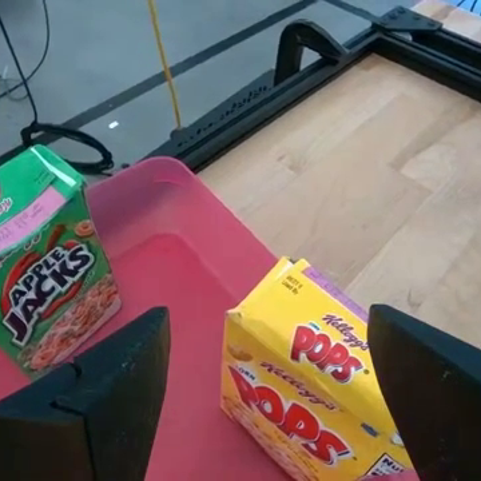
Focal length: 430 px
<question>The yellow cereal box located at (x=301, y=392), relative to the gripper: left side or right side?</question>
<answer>Right.</answer>
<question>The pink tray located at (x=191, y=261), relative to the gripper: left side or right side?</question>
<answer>Left.</answer>
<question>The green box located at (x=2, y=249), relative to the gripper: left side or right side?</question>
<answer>Left.</answer>
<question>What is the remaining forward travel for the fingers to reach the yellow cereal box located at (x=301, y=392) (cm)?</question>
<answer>4.1 cm.</answer>
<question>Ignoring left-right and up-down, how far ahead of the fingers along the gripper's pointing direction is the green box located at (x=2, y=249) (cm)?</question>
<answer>7.7 cm.</answer>
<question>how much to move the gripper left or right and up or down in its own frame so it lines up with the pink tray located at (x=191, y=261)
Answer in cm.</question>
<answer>Left 3.7 cm, then down 6.4 cm.</answer>
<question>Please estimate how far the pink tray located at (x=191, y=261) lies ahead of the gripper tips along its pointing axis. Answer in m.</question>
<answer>0.197 m.</answer>
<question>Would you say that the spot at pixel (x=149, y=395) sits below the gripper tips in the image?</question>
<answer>Yes.</answer>
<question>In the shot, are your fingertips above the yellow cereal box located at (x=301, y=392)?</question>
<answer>Yes.</answer>
